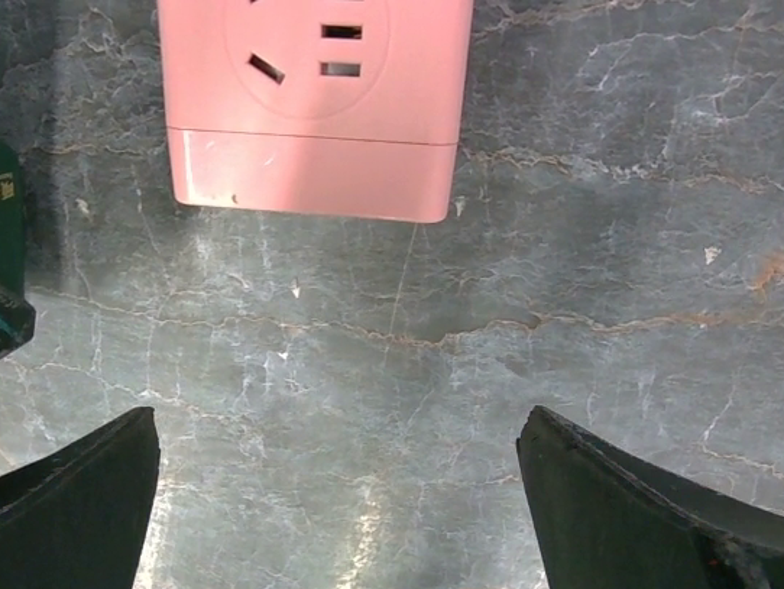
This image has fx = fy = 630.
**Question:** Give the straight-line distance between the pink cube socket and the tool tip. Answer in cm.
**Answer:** 7.4

